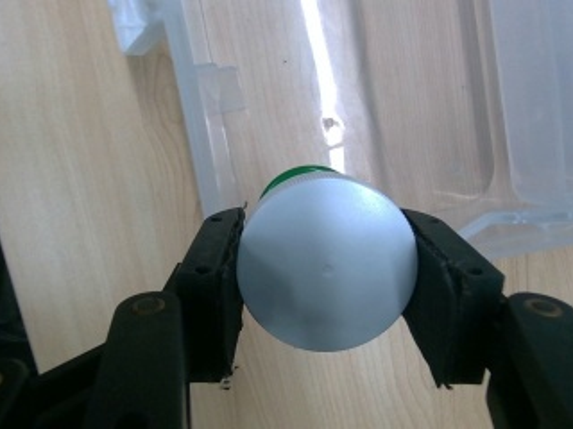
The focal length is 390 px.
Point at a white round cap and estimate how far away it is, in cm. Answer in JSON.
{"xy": [326, 265], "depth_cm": 8.5}
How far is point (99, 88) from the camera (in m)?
0.246
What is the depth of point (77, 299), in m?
0.260
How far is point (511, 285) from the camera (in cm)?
27.2
